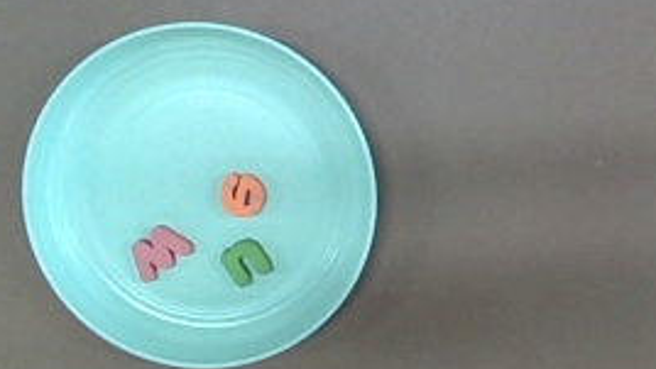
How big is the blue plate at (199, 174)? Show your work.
Real size ≈ 19.8 cm
Edges: (23, 195), (375, 195)
Size in the image = 375 - 23 = 352 px
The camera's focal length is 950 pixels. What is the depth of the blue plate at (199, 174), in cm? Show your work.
Depth = focal length * real size / size in the image = 950 * 19.8 / 352 = 53.4 cm
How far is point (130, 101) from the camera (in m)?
0.54
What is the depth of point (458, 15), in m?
0.54
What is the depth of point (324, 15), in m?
0.54
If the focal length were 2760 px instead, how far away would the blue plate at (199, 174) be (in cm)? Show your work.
Depth = focal length * real size / size in the image = 2760 * 19.8 / 352 = 155.2 cm
